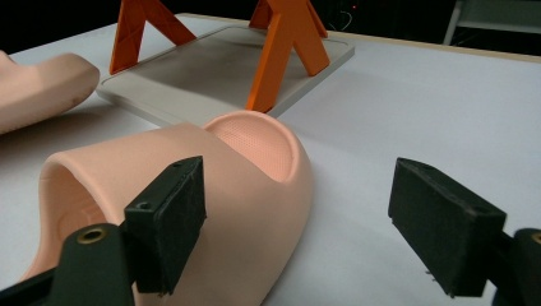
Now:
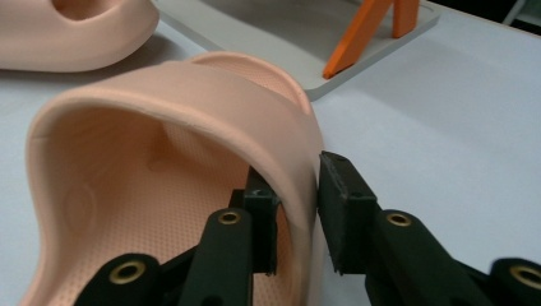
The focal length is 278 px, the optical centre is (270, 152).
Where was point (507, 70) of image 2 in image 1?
[414, 84]
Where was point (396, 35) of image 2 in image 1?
[311, 73]
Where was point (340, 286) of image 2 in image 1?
out of view
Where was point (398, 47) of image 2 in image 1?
[318, 82]
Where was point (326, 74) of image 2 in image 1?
hidden
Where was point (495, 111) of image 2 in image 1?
[403, 123]
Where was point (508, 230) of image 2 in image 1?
hidden
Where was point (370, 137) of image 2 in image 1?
hidden
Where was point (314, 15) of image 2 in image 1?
[241, 69]
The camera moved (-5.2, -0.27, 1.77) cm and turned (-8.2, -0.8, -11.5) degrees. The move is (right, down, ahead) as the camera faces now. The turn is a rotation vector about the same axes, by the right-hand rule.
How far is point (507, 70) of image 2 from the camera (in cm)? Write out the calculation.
Match in image 1: (414, 84)
Lens distortion: small
With the camera's turn undone = (414, 84) rotated by (8.2, 0.8, 11.5) degrees = (440, 72)
Shift in x = 440 − 507 = -67 px
Pixels from centre = 440 − 270 = 170 px
Depth = (focal length × move right − pixels from centre × move ahead) / shift = (278 × (-5.2) − 170 × 1.77) / (-67) = (-1445.6 − 300.9) / (-67) = -1746.5 / (-67) = 26.1 cm
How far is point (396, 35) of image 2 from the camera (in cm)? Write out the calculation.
Match in image 1: (311, 73)
Lens distortion: small
With the camera's turn undone = (311, 73) rotated by (8.2, 0.8, 11.5) degrees = (337, 39)
Shift in x = 337 − 396 = -59 px
Pixels from centre = 337 − 270 = 67 px
Depth = (focal length × move right − pixels from centre × move ahead) / shift = (278 × (-5.2) − 67 × 1.77) / (-59) = (-1445.6 − 118.59) / (-59) = -1564.19 / (-59) = 26.5 cm
